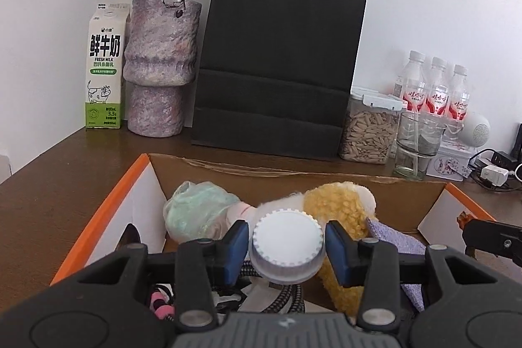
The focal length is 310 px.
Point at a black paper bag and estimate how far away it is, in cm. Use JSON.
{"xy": [282, 31], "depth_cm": 47.5}
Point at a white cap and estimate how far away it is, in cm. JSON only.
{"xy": [287, 248], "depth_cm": 13.7}
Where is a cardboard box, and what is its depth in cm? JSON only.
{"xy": [407, 207], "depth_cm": 33.0}
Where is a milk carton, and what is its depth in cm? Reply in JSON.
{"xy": [108, 26], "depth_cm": 45.1}
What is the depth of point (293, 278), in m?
0.131
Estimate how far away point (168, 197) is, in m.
0.288
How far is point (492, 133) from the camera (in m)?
0.691
